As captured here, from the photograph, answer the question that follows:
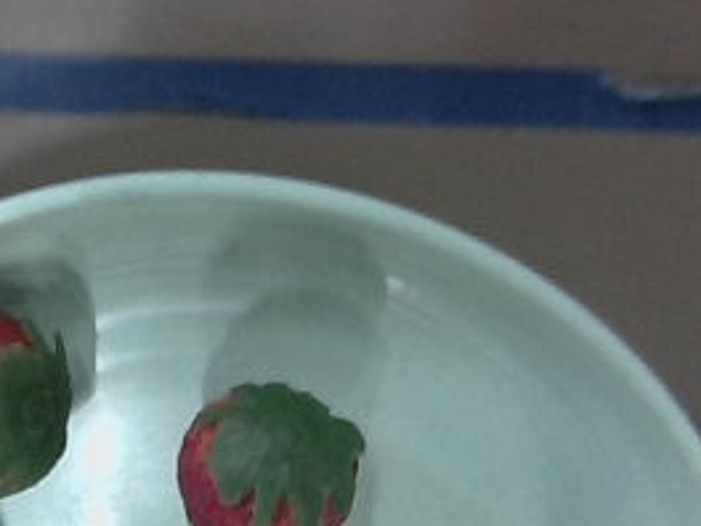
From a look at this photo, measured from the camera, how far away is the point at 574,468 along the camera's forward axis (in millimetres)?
221

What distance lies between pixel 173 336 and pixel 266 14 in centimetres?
5.6

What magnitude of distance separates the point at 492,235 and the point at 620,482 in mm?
48

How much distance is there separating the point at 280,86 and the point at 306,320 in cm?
3.9

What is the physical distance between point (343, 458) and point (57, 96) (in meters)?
0.08

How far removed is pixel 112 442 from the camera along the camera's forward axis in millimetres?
224

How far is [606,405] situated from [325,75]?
7.2 cm

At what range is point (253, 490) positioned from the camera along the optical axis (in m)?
0.20

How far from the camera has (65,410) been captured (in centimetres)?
21.0

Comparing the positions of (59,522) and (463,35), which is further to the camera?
(59,522)

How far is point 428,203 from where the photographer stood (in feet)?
0.71

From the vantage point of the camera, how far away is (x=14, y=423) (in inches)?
7.80

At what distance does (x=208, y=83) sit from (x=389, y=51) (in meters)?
0.03

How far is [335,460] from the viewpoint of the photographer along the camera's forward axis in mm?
209

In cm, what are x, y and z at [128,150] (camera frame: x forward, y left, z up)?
(21.2, 3.8, 1.9)

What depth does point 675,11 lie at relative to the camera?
20.8 cm

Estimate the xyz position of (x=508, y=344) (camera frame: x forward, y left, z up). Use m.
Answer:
(0.209, -0.026, -0.014)

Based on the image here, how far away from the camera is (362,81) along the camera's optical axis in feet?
0.69

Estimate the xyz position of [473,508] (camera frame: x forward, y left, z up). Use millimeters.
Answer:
(229, -23, -45)
